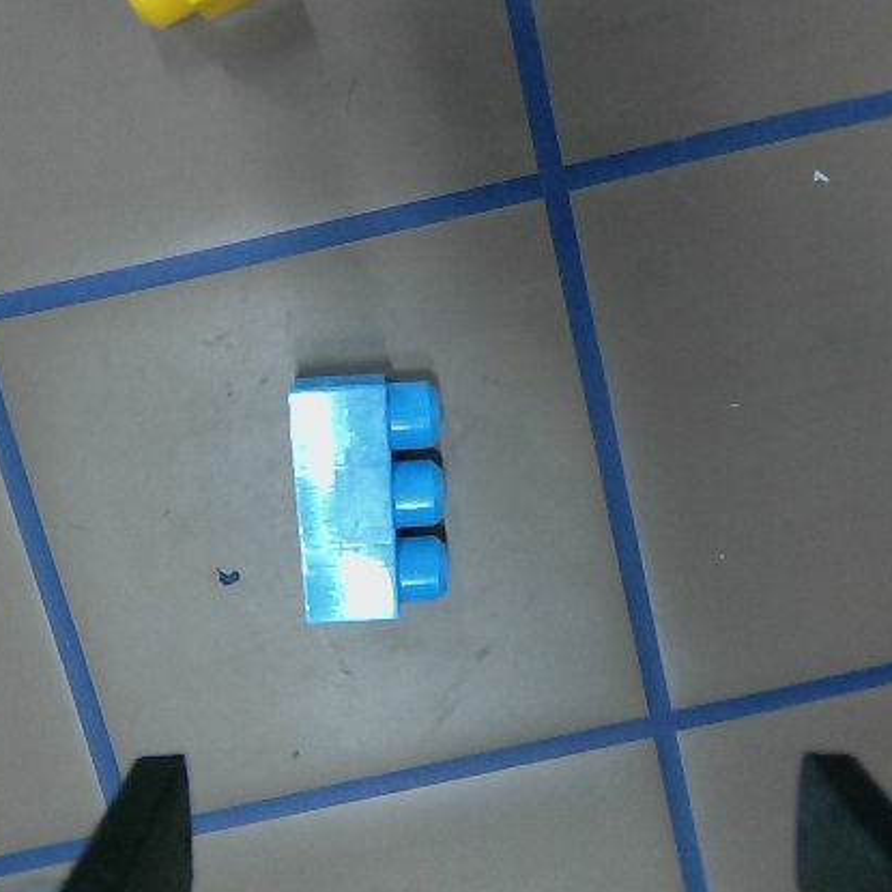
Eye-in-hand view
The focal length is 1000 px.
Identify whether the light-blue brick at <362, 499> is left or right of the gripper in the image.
left
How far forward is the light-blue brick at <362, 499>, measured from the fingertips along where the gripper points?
approx. 22.7 cm
